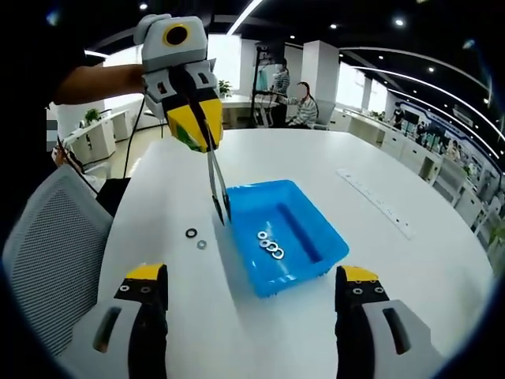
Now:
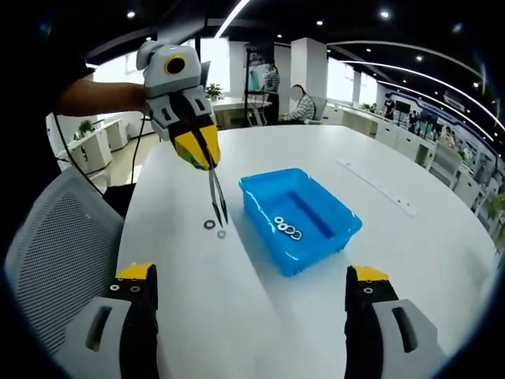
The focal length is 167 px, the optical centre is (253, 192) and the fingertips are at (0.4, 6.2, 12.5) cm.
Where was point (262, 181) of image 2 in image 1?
[251, 192]
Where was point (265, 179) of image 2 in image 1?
[255, 190]
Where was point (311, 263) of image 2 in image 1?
[288, 286]
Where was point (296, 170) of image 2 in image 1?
[288, 182]
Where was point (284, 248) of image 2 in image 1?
[261, 268]
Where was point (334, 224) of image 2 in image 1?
[320, 246]
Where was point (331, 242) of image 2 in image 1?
[314, 266]
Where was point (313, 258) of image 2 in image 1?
[292, 282]
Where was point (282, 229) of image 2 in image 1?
[264, 246]
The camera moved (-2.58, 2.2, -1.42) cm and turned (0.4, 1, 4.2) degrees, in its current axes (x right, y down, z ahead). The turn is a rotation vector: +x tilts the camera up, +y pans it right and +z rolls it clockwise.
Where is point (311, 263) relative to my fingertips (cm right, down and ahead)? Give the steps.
Same point in image 1: (288, 286)
Lens distortion: too large to triangulate
Depth by eye ≈ 18.4 cm
Right of the camera ≈ 7.1 cm
Down from the camera ≈ 8.7 cm
From the fingertips = (right, down, depth) - fingertips = (7.1, 8.7, 18.4) - (0.4, 6.2, 12.5) = (6.7, 2.5, 5.9) cm
Between the fingers? no
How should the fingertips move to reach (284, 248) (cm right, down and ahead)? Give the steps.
Same point in image 1: (261, 268)
Lens distortion: too large to triangulate
Depth by eye ≈ 16.4 cm
Right of the camera ≈ 3.2 cm
Down from the camera ≈ 5.7 cm
From the fingertips = (right, down, depth) - fingertips = (3.2, 5.7, 16.4) - (0.4, 6.2, 12.5) = (2.8, -0.5, 3.9) cm
Between the fingers? no
